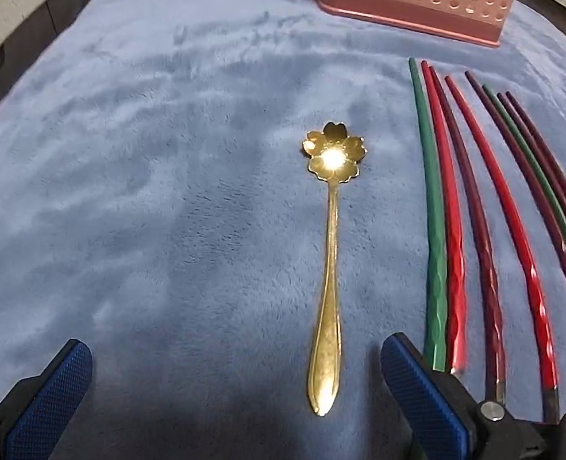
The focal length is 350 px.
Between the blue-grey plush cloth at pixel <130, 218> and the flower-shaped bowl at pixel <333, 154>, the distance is 94 mm.
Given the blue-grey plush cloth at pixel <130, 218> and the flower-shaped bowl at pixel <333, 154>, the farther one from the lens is the flower-shaped bowl.
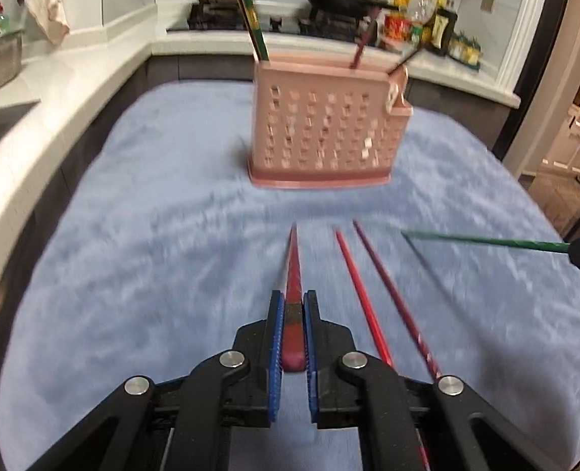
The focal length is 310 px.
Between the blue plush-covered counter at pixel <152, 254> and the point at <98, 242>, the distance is 63 mm.
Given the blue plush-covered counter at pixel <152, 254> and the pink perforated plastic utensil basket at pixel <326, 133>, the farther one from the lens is the pink perforated plastic utensil basket.
